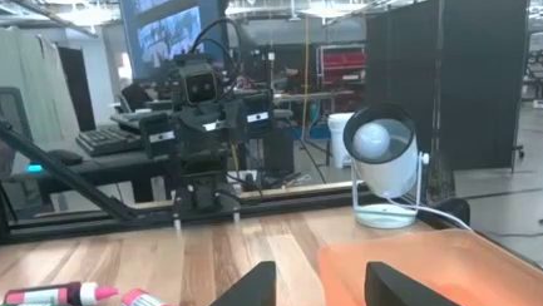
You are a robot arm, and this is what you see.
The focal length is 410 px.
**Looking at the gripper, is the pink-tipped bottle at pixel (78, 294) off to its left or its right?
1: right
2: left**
2

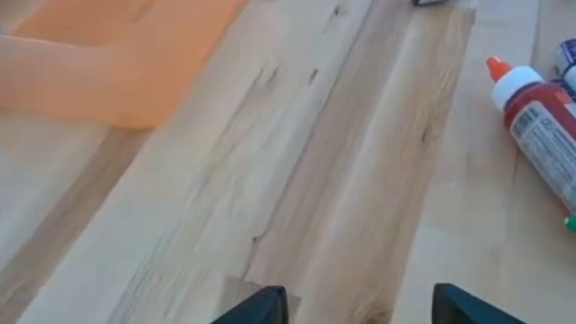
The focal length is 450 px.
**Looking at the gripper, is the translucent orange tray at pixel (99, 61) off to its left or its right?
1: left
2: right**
1

